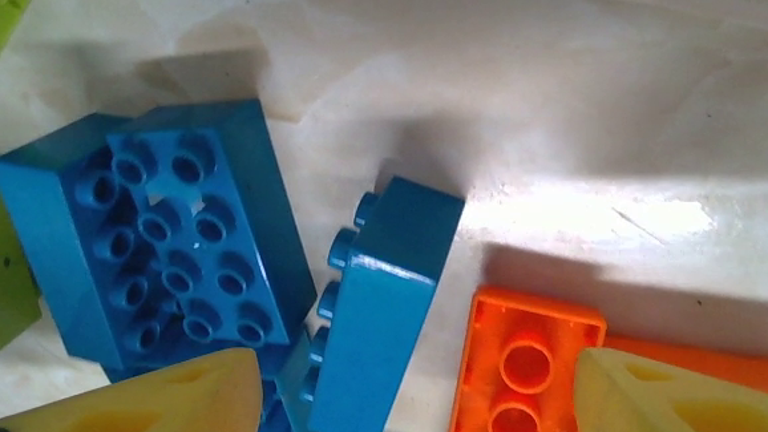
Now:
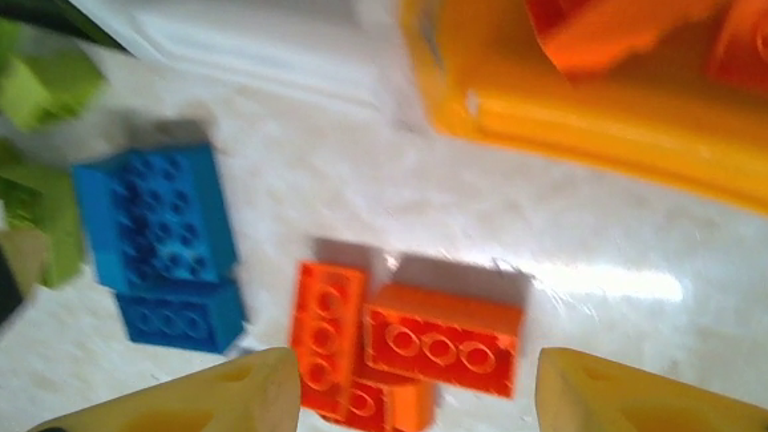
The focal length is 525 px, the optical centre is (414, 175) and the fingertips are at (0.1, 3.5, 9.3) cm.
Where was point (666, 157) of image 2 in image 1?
out of view
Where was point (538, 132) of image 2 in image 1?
out of view
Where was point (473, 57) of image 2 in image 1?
out of view
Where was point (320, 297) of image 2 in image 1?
[509, 356]
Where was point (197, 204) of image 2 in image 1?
[244, 215]
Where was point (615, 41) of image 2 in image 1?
out of view
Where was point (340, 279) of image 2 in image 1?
[548, 325]
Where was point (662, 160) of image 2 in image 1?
out of view
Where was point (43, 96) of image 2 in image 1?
out of view
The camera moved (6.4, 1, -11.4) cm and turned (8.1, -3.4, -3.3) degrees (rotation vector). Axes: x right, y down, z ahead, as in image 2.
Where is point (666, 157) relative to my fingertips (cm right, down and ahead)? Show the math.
In image 1: out of view, so can't triangulate
Estimated depth ≈ 14.2 cm
Right of the camera = (x - centre x) × depth / focal length = (666 - 414) × 14.2 / 525 = 6.8 cm
Down from the camera = (y - centre y) × depth / focal length = (157 - 175) × 14.2 / 525 = -0.5 cm
From the fingertips = (right, down, depth) - fingertips = (6.8, -0.5, 14.2) - (0.1, 3.5, 9.3) = (6.7, -4.0, 4.9) cm
Would closing now pinch that exact spot? no
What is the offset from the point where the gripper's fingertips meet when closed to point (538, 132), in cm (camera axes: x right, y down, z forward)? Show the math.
In image 1: out of view, so can't triangulate
Estimated depth ≈ 15.3 cm
Right of the camera = (x - centre x) × depth / focal length = (538 - 414) × 15.3 / 525 = 3.6 cm
Down from the camera = (y - centre y) × depth / focal length = (132 - 175) × 15.3 / 525 = -1.3 cm
From the fingertips = (right, down, depth) - fingertips = (3.6, -1.3, 15.3) - (0.1, 3.5, 9.3) = (3.5, -4.8, 6.0) cm
Would closing now pinch that exact spot? no
